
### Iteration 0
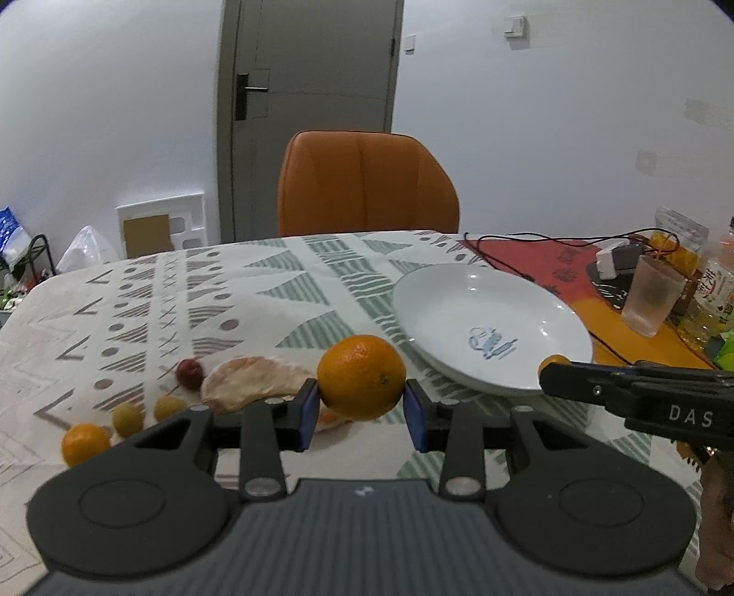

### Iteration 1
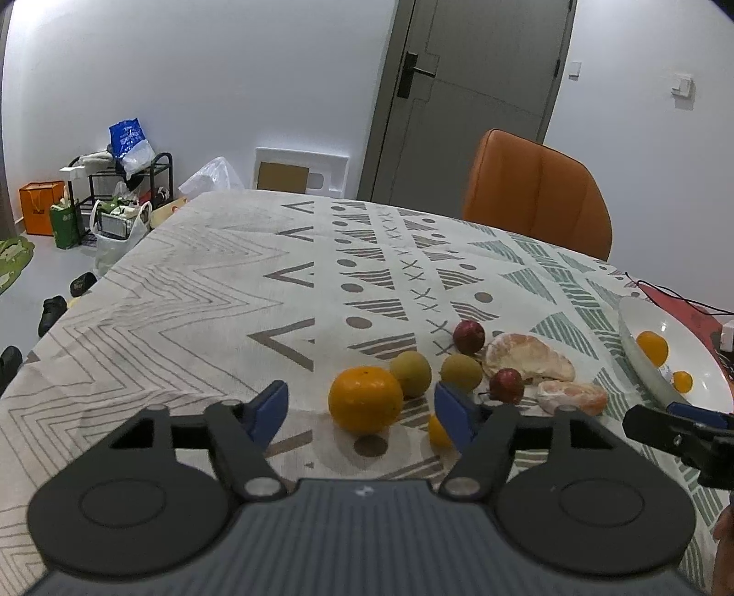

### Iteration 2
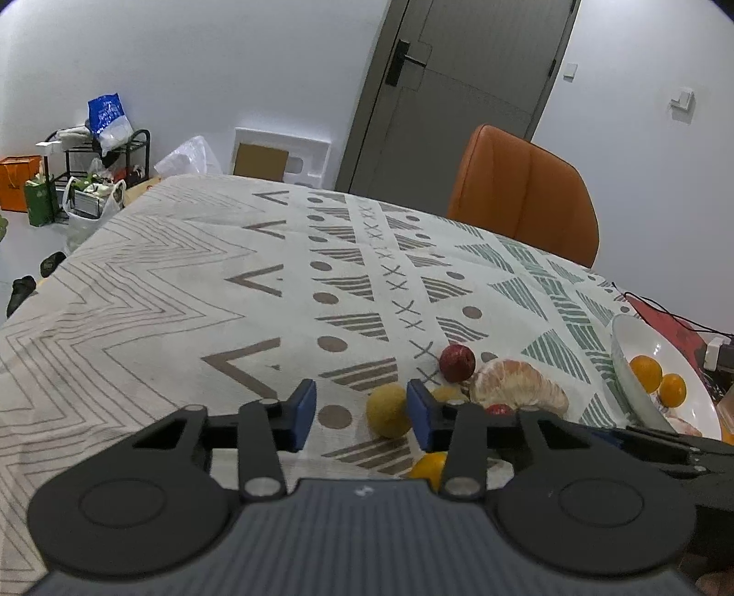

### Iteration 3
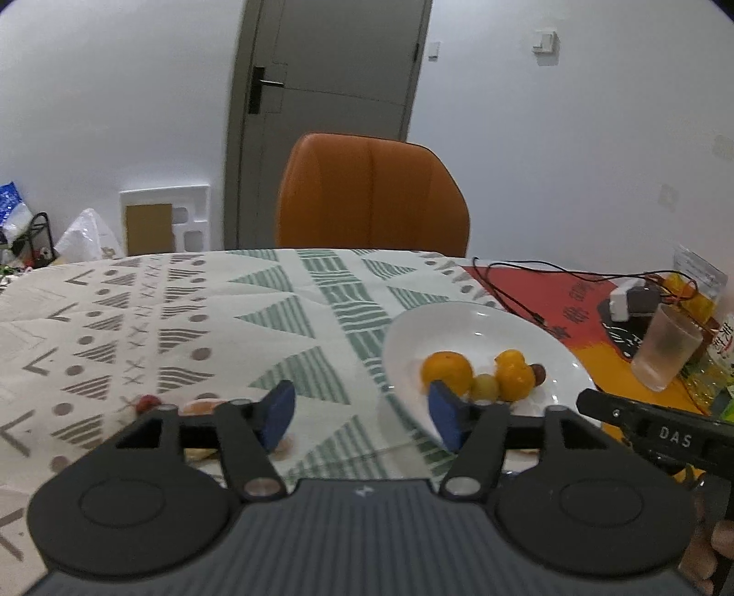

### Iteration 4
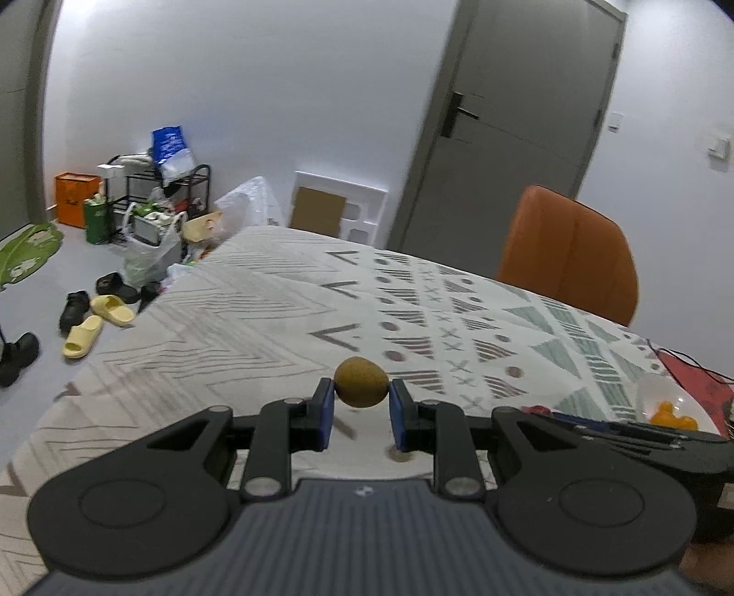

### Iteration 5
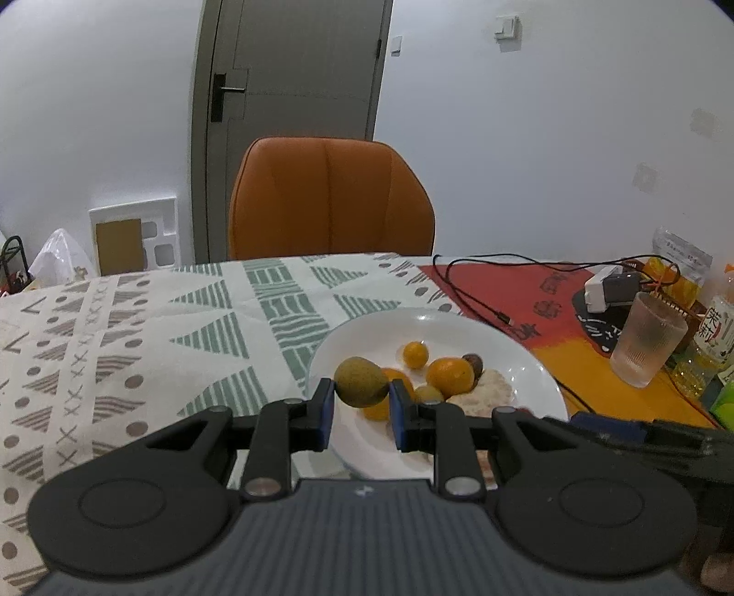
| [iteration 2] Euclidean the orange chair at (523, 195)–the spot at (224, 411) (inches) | 31 |
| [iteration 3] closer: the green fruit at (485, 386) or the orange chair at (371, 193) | green fruit |
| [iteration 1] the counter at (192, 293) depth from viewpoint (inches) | 9 |
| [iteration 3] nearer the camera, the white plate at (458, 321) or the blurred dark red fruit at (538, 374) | blurred dark red fruit |
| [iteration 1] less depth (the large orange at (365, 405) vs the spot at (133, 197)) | large orange at (365, 405) |
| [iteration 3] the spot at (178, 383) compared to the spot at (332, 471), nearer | spot at (332, 471) |
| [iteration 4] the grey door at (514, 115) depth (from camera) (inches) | 53 |
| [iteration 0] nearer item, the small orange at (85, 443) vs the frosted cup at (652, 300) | small orange |
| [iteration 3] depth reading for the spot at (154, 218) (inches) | 53 |
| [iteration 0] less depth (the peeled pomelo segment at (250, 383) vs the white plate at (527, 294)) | peeled pomelo segment |
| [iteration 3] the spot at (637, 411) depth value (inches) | 5 |
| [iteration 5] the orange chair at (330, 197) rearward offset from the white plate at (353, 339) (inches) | 18 |
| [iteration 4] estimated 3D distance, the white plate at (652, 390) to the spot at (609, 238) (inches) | 23 |
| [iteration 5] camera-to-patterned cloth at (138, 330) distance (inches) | 11 |
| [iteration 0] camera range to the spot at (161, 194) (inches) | 54 |
